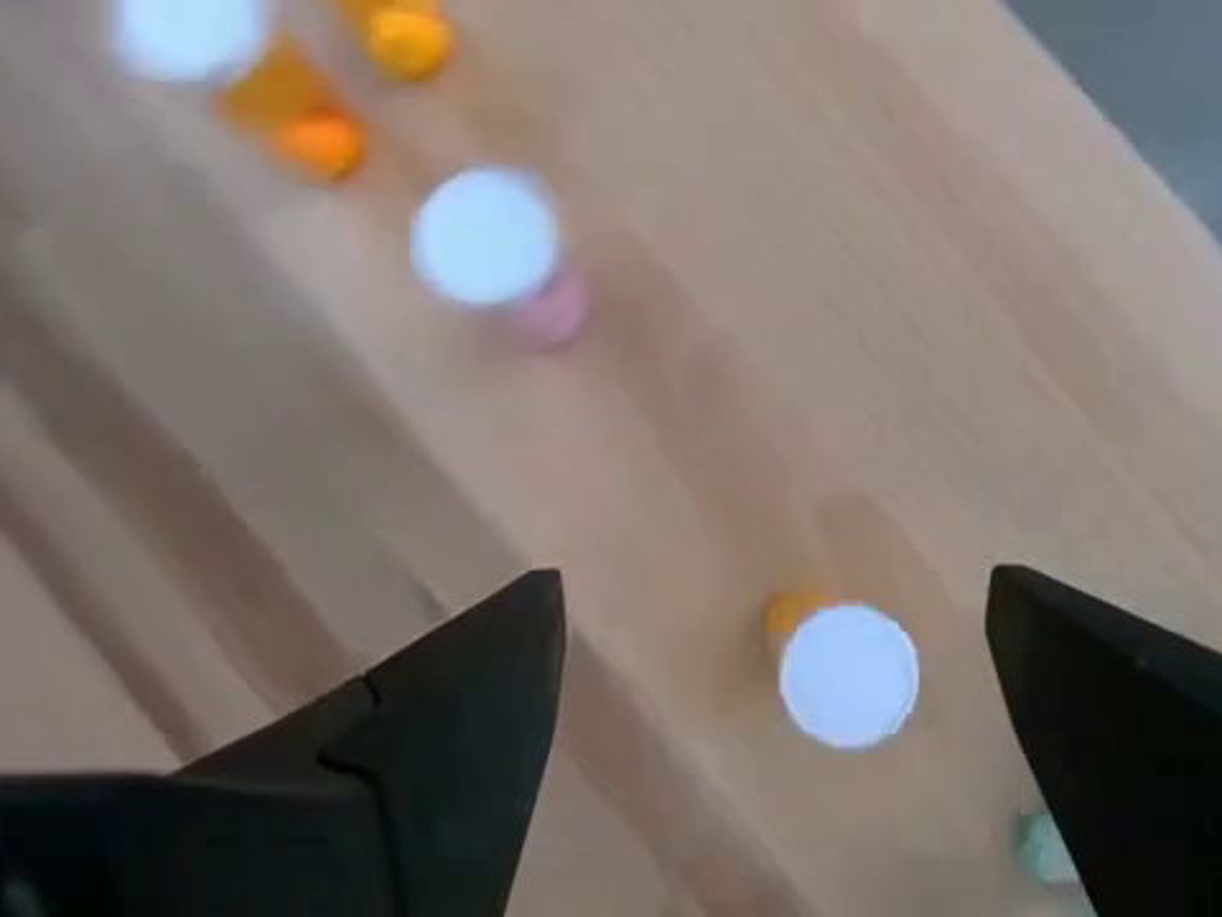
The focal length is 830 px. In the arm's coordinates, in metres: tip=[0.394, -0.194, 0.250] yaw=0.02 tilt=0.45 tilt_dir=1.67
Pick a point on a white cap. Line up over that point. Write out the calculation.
White cap: at (851, 671)
Going straight down, the gripper lands at: (770, 565)
Error right in the picture: about 0.014 m
Error up in the picture: about -0.016 m
Picture right, in the arm's axes = (cos(yaw), sin(yaw)) = (cos(0.02), sin(0.02)) = (1.000, 0.020)
Picture up, in the arm's axes = (-sin(yaw), cos(yaw)) = (-0.020, 1.000)
Move = error right * picture right + error up * picture up = 0.014 * (1.000, 0.020) + (-0.016) * (-0.020, 1.000) = (0.014, -0.016) m
Target = tip + move = (0.394, -0.194) + (0.014, -0.016) = (0.408, -0.210) m
Distance to move = sqrt(0.014^2 + (-0.016)^2) = 0.021 m
Already lined up (within 0.02 m)? 0.021 >= 0.02, so no
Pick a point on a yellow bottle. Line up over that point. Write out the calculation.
Yellow bottle: at (194, 42)
Going straight down, the gripper lands at: (770, 565)
Error right in the picture: about -0.114 m
Error up in the picture: about 0.104 m
Picture right, in the arm's axes = (cos(yaw), sin(yaw)) = (cos(0.02), sin(0.02)) = (1.000, 0.020)
Picture up, in the arm's axes = (-sin(yaw), cos(yaw)) = (-0.020, 1.000)
Move = error right * picture right + error up * picture up = -0.114 * (1.000, 0.020) + 0.104 * (-0.020, 1.000) = (-0.116, 0.102) m
Target = tip + move = (0.394, -0.194) + (-0.116, 0.102) = (0.278, -0.092) m
Distance to move = sqrt((-0.116)^2 + 0.102^2) = 0.154 m
Already lined up (within 0.02 m)? 0.154 >= 0.02, so no
